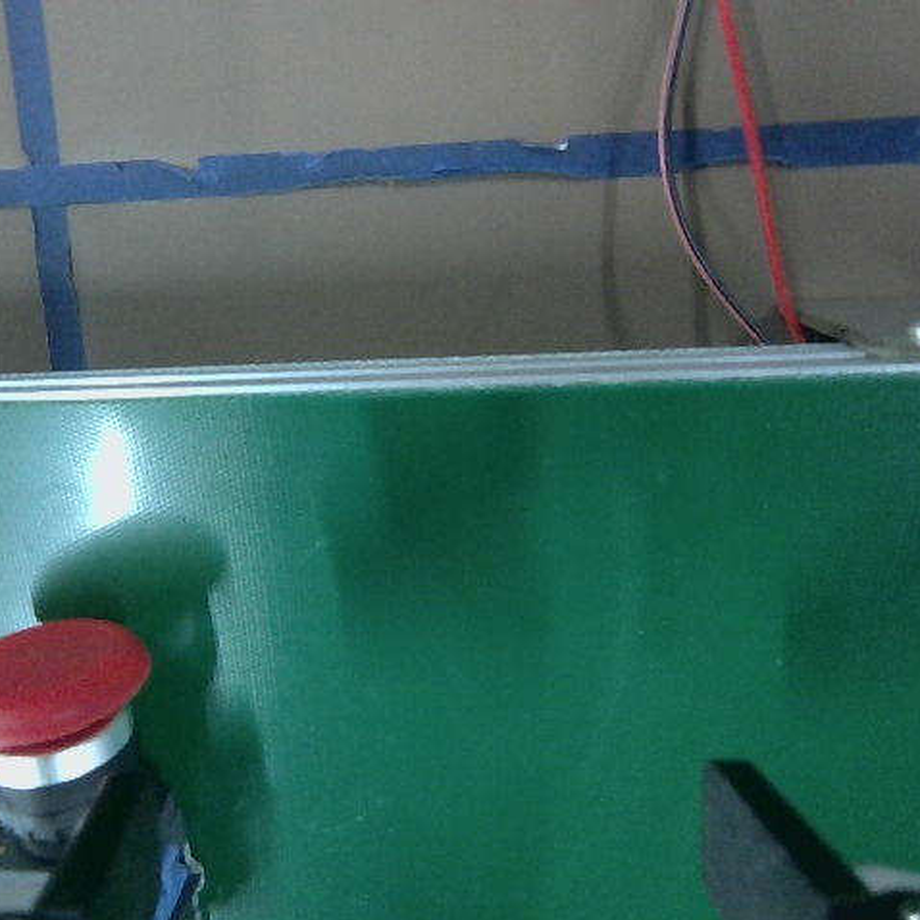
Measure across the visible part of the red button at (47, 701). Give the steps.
Physical span ≈ 2.5 cm
Opposite edges: (24, 630), (63, 747)
Span in the image = √((63 − 24)² + (747 − 630)²) = 123 px
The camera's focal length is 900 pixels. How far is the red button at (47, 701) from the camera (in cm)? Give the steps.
Distance = focal length × physical span / span in the image = 900 × 2.5 / 123 = 18.3 cm
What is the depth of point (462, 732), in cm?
17.9
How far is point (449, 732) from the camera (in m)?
0.180
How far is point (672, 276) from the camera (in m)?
0.213
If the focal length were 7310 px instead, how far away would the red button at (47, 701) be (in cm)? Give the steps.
Distance = focal length × physical span / span in the image = 7310 × 2.5 / 123 = 148.6 cm
